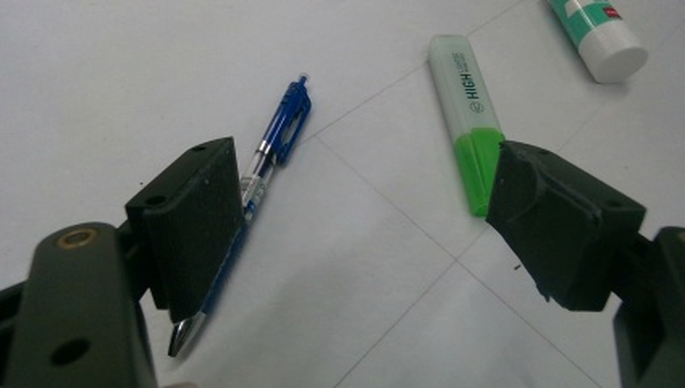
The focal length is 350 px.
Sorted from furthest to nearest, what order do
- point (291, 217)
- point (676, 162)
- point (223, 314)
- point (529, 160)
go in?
point (676, 162) → point (291, 217) → point (223, 314) → point (529, 160)

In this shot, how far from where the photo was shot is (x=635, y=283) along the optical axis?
67 millimetres

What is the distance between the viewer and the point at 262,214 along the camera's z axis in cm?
15.4

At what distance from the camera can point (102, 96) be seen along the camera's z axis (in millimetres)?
193

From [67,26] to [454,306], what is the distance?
0.286 m

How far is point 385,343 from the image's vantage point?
125mm

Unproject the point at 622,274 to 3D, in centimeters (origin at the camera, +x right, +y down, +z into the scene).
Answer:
(5.7, 1.6, 7.0)

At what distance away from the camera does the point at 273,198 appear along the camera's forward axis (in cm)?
15.9

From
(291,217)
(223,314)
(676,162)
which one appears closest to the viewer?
(223,314)

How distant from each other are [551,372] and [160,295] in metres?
0.128

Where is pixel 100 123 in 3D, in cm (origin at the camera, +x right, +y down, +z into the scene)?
(-12.6, -3.6, 18.2)

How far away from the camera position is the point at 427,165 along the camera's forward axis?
0.559ft

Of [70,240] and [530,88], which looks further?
[530,88]

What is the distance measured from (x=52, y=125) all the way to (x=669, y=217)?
0.996 feet

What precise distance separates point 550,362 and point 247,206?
12.8cm

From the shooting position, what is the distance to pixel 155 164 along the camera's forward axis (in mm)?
168

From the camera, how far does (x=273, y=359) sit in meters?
0.122

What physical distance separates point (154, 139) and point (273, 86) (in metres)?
0.069

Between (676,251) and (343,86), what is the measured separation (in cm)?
16.7

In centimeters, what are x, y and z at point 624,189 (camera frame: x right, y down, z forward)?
(13.5, -0.2, 16.5)

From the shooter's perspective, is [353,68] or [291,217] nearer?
[291,217]

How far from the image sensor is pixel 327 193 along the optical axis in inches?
6.33
